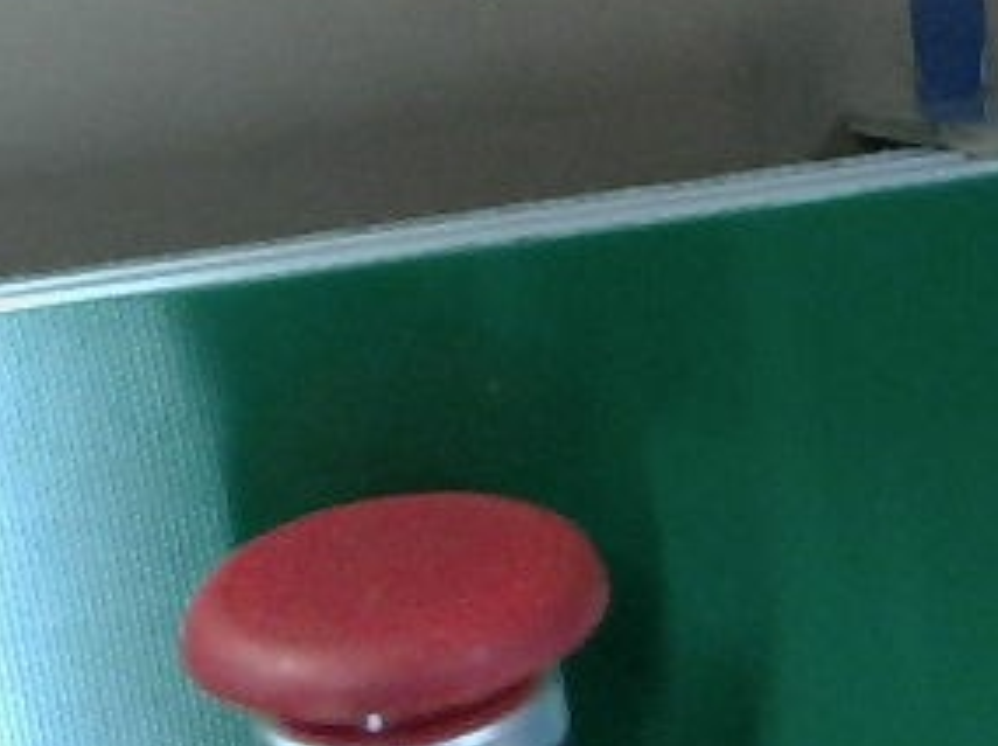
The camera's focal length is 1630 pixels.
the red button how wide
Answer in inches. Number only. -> 1.5
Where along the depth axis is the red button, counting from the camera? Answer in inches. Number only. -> 5.7
